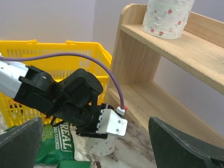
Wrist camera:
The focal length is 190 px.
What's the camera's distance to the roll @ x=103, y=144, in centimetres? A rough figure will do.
Approximately 54 centimeters.
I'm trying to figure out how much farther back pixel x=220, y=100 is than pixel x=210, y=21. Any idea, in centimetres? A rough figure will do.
by 13 centimeters
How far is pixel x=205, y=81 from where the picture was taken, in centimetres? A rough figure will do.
Maybe 34 centimeters.
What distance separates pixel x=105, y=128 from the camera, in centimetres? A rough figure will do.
Estimated at 41 centimeters.
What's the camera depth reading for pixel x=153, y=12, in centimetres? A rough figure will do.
About 47 centimeters.
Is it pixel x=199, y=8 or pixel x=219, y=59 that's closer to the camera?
Pixel x=219, y=59 sits closer.
